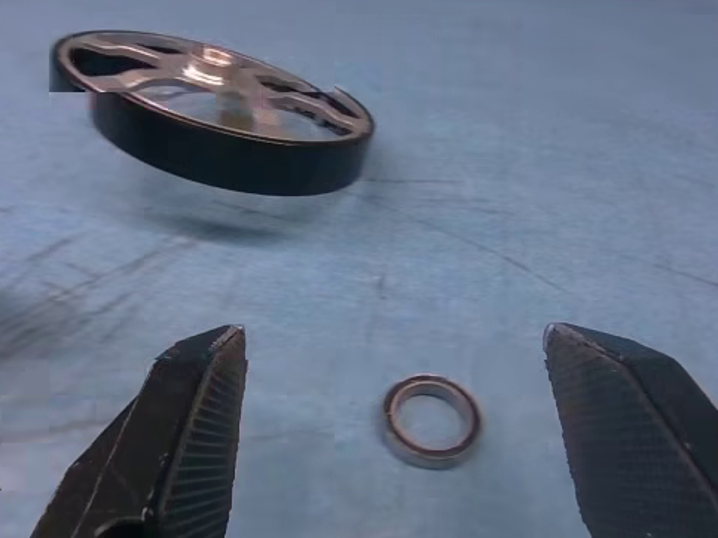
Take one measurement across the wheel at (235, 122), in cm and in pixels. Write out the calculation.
True span ≈ 8.9 cm
Endpoints: (50, 65), (364, 163)
Span in pixels = √((364 - 50)² + (163 - 65)²) = 329 px
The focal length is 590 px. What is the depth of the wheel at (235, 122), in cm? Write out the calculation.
Depth = focal length × true span / span in pixels = 590 × 8.9 / 329 = 16.0 cm
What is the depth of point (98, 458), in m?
0.068
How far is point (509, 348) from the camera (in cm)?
15.2
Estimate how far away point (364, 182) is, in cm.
20.2
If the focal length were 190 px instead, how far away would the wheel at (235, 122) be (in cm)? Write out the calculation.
Depth = focal length × true span / span in pixels = 190 × 8.9 / 329 = 5.1 cm
